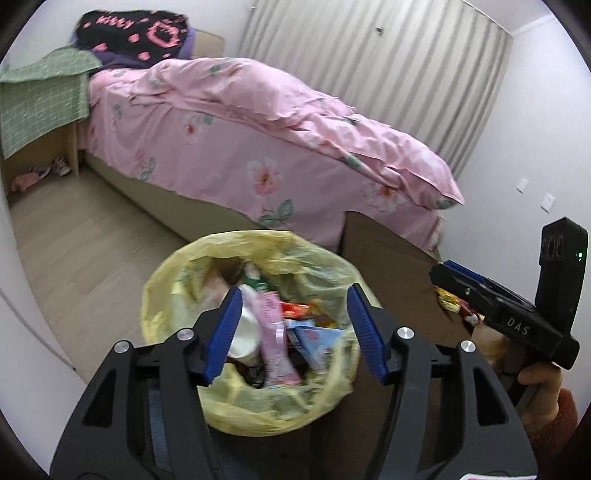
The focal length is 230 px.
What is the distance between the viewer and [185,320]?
186mm

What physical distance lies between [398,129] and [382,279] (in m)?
2.135

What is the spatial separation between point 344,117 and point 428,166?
0.275 meters

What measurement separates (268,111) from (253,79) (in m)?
0.119

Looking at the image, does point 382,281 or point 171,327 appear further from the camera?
point 382,281

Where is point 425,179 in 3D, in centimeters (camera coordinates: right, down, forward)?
(30.9, -13.1, 45.5)

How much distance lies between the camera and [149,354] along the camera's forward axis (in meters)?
0.067

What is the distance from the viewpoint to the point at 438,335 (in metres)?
0.279

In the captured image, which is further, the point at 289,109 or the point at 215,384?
the point at 289,109

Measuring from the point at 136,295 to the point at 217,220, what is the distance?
16.22 inches

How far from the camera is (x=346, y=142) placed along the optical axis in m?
0.525

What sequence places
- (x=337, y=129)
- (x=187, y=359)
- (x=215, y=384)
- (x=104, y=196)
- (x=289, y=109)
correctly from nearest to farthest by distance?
(x=187, y=359) < (x=215, y=384) < (x=289, y=109) < (x=337, y=129) < (x=104, y=196)

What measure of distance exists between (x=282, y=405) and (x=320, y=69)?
8.317 ft

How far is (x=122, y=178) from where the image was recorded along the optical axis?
2.808 ft

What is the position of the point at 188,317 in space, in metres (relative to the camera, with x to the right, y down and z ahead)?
(-0.100, 0.079, 0.193)

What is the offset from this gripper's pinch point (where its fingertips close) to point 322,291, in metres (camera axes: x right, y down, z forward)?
(0.040, 0.038, 0.162)

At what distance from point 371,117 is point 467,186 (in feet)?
3.793

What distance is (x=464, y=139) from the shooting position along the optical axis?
1.650 metres

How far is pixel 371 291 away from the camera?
29.2cm

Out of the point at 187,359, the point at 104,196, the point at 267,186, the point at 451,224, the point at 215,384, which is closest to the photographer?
the point at 187,359

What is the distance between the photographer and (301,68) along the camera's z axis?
6.283ft

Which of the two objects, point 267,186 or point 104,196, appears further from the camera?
point 104,196

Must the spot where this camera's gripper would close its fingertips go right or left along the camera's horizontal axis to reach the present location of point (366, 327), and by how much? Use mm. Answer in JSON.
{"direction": "right", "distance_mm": 33}

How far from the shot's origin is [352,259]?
0.344m

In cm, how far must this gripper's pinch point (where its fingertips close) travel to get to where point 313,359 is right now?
11.3

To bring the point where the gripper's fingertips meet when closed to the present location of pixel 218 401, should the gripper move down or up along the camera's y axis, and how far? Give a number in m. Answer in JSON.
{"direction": "down", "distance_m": 0.099}

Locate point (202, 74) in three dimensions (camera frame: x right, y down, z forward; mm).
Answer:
(-278, -500, 531)
